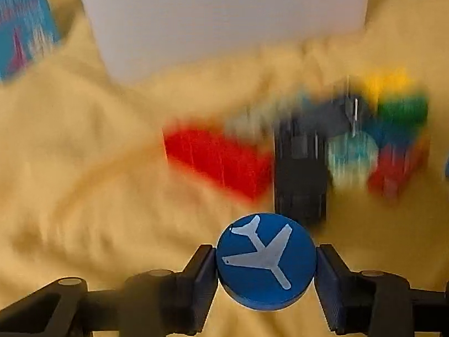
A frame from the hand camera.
Along the camera's depth axis, is the yellow cloth near [17, 200] closer or farther than the white airplane near [265, 261]?
farther
Taking the light blue card box near [9, 24] as the fixed target, in which direction, right or left, must the red block near [218, 159] travel within the frame?
left
Toward the white airplane near [265, 261]: does the red block near [218, 159] go closer to the camera or farther from the camera?
closer
